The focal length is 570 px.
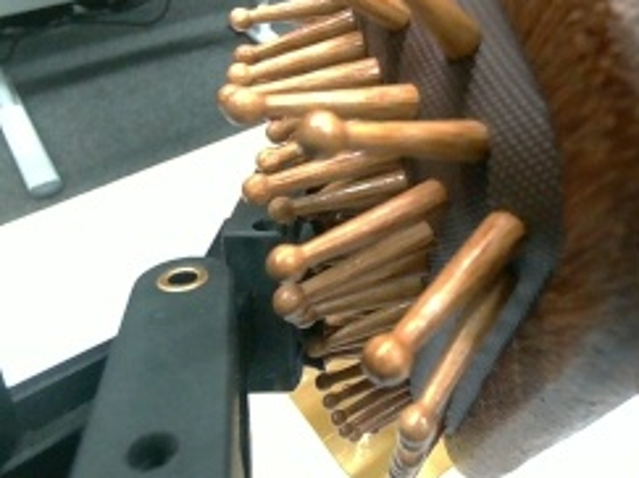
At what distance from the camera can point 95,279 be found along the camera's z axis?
0.365m

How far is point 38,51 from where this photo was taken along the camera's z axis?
1777mm

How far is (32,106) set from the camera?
62.31 inches

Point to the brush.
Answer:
[569,158]

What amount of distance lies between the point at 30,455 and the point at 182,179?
384 mm

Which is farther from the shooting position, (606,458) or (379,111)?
(606,458)

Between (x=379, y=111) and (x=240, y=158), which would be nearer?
(x=379, y=111)

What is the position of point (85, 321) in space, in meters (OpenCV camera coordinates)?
(-0.129, 0.046, 0.338)

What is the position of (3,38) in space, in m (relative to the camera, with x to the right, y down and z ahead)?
(-0.952, -0.616, 1.828)

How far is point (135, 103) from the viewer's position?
1597 mm

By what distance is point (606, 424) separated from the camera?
0.940ft

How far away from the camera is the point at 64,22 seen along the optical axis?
1.899 metres

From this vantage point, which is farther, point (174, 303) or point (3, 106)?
point (3, 106)

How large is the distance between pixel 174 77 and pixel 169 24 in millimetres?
331

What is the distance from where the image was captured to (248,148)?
0.467 m

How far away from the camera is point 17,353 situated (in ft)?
1.066

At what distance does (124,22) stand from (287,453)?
1917 millimetres

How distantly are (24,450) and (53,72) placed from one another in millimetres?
1847
